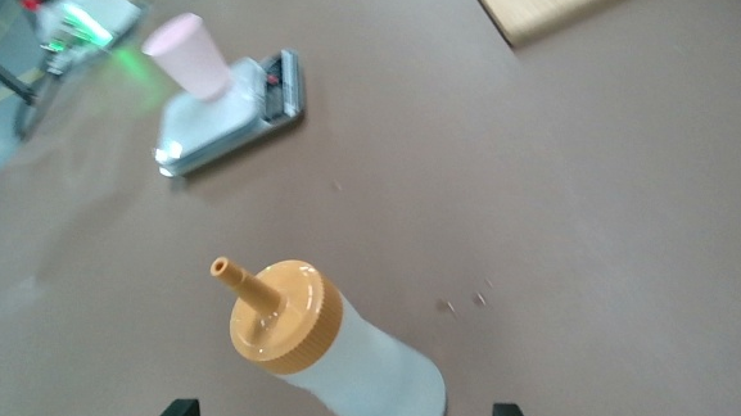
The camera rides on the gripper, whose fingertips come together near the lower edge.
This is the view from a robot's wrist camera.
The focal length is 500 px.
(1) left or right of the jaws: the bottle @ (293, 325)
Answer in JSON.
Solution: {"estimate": "left"}
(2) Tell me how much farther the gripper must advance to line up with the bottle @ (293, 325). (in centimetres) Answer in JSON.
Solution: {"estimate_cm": 5.8}
